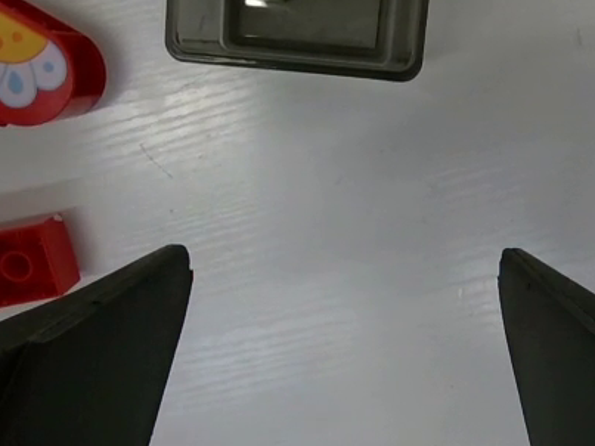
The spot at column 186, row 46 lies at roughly 188 millimetres from the camera.
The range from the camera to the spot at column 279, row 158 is 253 millimetres.
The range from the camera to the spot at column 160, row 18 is 241 millimetres.
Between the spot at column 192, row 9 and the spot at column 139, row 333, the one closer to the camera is the spot at column 139, row 333.
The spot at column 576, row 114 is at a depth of 239 millimetres.
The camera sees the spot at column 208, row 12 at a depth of 214 millimetres.
